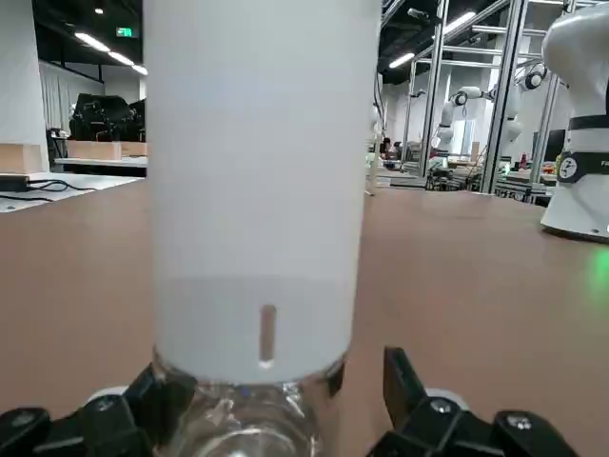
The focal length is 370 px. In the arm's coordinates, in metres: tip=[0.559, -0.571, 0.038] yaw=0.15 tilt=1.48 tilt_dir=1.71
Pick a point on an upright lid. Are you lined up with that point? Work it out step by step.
Upright lid: pixel (258, 170)
Going straight down, the gripper lands at: (283, 444)
Offset right in the image: about -0.007 m
Offset up in the image: about -0.051 m (measured parallel to the ground, though from here the point appears above the landing spot)
Image right, in the arm's axes = (cos(yaw), sin(yaw)) = (cos(0.15), sin(0.15)) = (0.989, 0.149)
Image up, in the arm's axes = (-sin(yaw), cos(yaw)) = (-0.149, 0.989)
Move = offset right * image right + offset up * image up = -0.007 * (0.989, 0.149) + (-0.051) * (-0.149, 0.989) = (0.001, -0.051) m
Target = tip + move = (0.559, -0.571) + (0.001, -0.051) = (0.560, -0.622) m
Length of the move = sqrt(0.001^2 + (-0.051)^2) = 0.051 m
Lined up (within 0.02 m)? 0.051 >= 0.02, so no
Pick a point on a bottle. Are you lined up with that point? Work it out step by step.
Bottle: pixel (242, 427)
Going straight down, the gripper lands at: (283, 444)
Offset right in the image: about -0.010 m
Offset up in the image: about -0.051 m (measured parallel to the ground, though from here the point appears above the landing spot)
Image right, in the arm's axes = (cos(yaw), sin(yaw)) = (cos(0.15), sin(0.15)) = (0.989, 0.149)
Image up, in the arm's axes = (-sin(yaw), cos(yaw)) = (-0.149, 0.989)
Move = offset right * image right + offset up * image up = -0.010 * (0.989, 0.149) + (-0.051) * (-0.149, 0.989) = (-0.002, -0.052) m
Target = tip + move = (0.559, -0.571) + (-0.002, -0.052) = (0.557, -0.623) m
Length of the move = sqrt((-0.002)^2 + (-0.052)^2) = 0.052 m
Lined up (within 0.02 m)? 0.052 >= 0.02, so no
